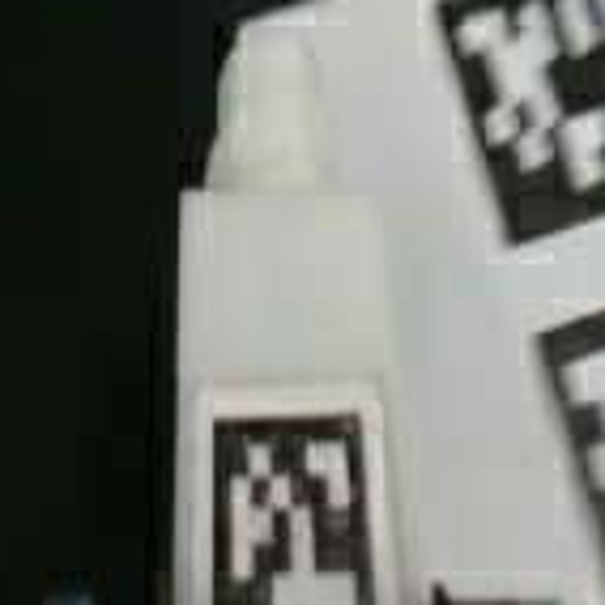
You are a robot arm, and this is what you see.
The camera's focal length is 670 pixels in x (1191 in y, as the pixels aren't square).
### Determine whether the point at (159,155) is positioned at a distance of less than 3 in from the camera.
no

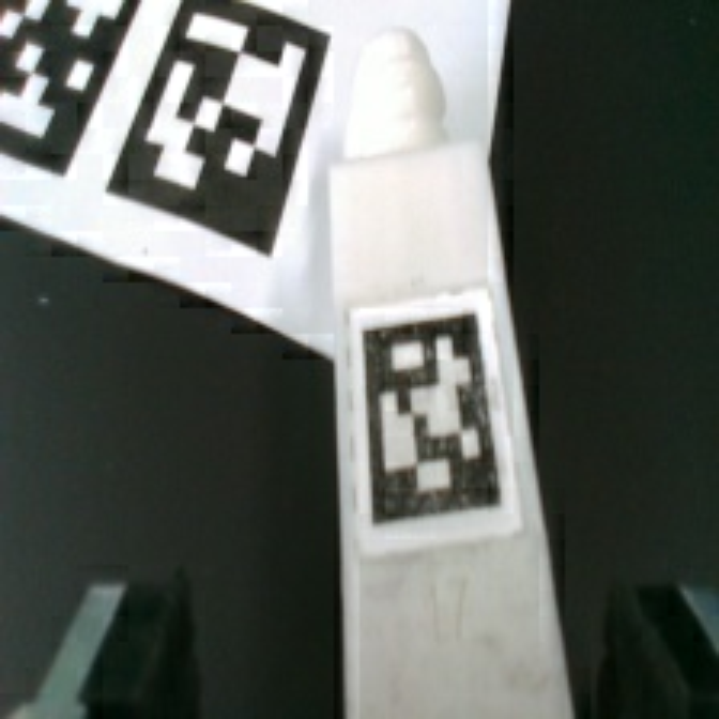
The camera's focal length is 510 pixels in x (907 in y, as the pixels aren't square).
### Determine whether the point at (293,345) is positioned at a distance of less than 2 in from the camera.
no

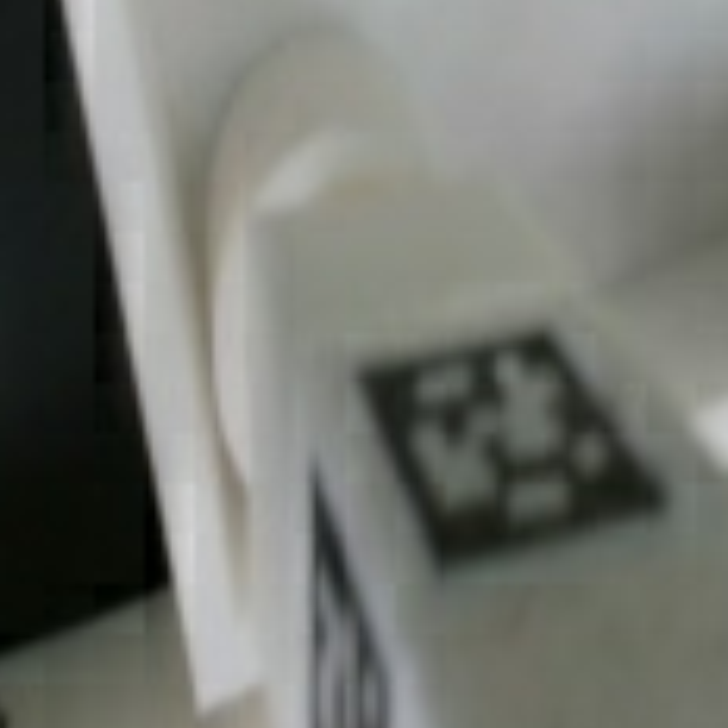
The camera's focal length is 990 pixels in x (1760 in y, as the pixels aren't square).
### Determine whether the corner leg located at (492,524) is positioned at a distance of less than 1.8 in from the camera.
no

